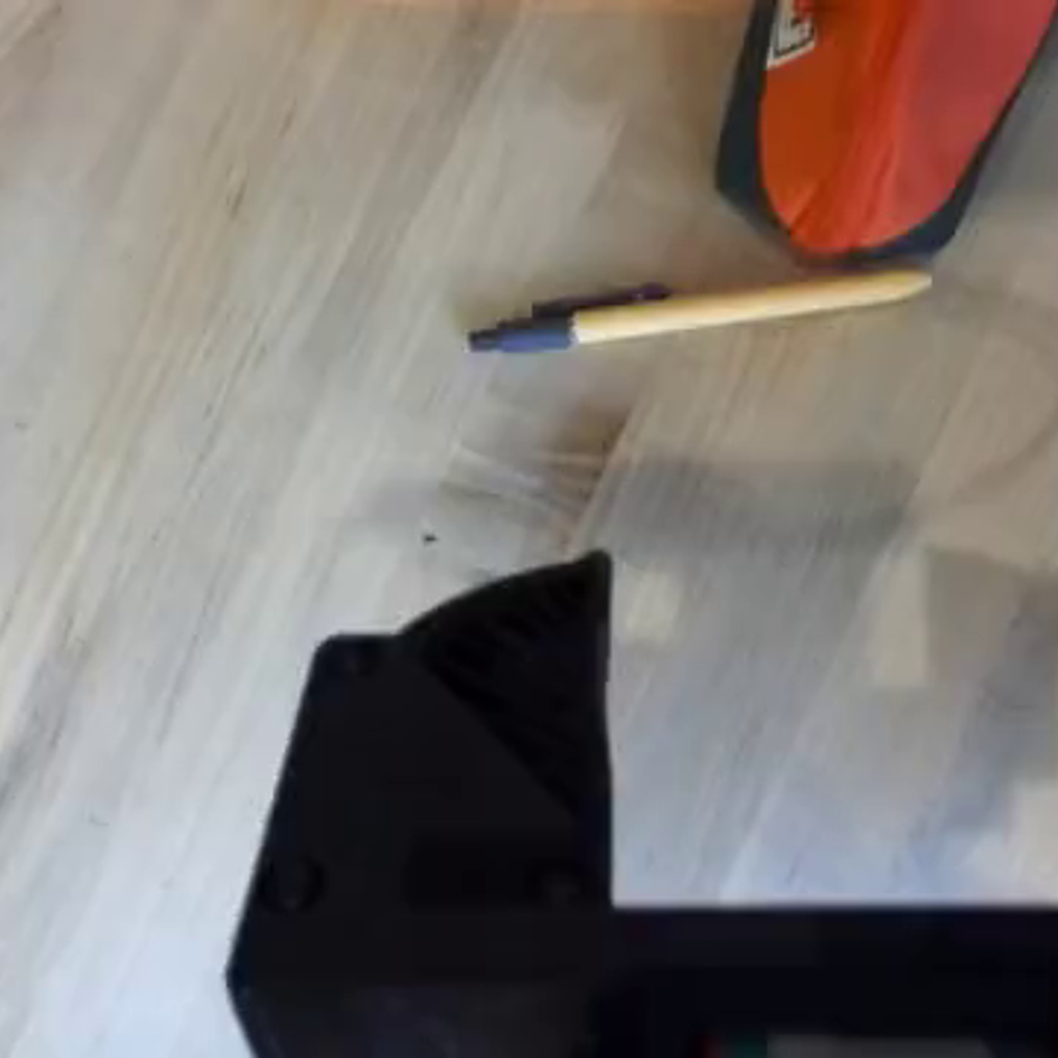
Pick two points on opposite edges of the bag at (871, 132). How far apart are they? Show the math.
Actual span ~ 8.3 cm
Edge pixels: (721, 132), (997, 132)
Span in pixels = 997 - 721 = 276 px
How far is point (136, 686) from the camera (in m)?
0.344
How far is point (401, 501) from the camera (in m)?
0.344
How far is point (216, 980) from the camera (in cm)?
34.0
